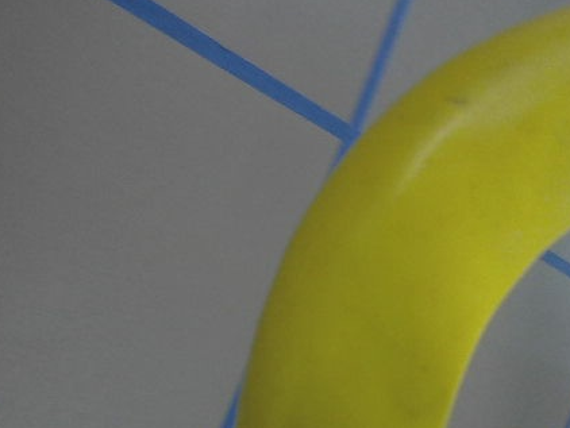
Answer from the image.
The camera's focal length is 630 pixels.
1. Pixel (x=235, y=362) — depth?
around 35.9 cm
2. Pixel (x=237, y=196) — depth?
around 33.1 cm
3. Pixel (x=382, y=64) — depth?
around 36.6 cm
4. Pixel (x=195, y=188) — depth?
around 31.6 cm
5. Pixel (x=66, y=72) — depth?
around 26.6 cm
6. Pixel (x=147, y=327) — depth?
around 32.0 cm
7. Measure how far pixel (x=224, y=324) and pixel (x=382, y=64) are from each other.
around 17.5 cm
